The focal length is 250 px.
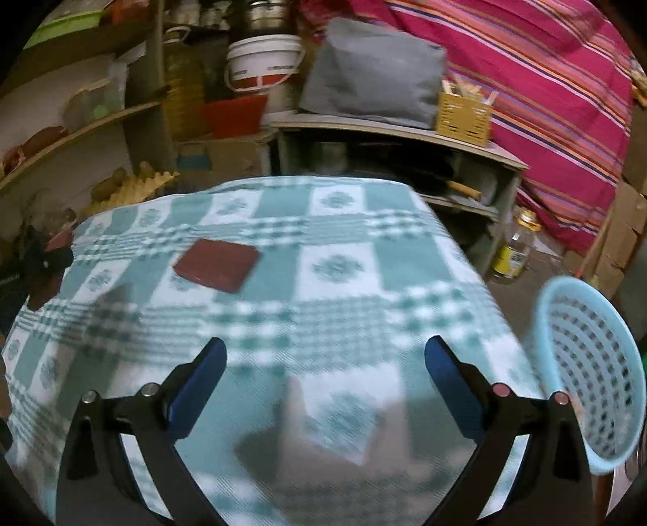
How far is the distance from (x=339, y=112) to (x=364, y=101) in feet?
0.38

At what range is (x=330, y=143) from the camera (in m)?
0.73

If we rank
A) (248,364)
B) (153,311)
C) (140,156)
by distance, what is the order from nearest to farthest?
1. (248,364)
2. (153,311)
3. (140,156)

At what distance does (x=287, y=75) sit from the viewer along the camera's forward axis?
70.2 centimetres

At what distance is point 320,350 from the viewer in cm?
17.9

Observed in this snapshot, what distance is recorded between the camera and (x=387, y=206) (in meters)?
0.34

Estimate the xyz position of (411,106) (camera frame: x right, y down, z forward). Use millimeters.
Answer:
(253, -461, 581)

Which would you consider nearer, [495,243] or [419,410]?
[419,410]

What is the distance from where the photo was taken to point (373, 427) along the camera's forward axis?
132 mm

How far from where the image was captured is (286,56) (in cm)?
65.3

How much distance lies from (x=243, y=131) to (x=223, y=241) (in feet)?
1.86

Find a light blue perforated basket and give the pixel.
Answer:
[590, 376]

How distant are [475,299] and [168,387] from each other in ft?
0.81

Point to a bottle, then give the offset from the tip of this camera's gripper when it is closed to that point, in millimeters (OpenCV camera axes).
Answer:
(514,251), offset (775, -95, 672)

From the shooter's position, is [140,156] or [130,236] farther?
[140,156]

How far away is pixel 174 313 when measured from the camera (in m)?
0.20

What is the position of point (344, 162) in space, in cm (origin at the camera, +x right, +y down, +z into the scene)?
(6.7, -34.9, 78.6)

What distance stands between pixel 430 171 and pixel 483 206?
0.21 meters

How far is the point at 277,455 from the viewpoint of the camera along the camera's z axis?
11.8cm
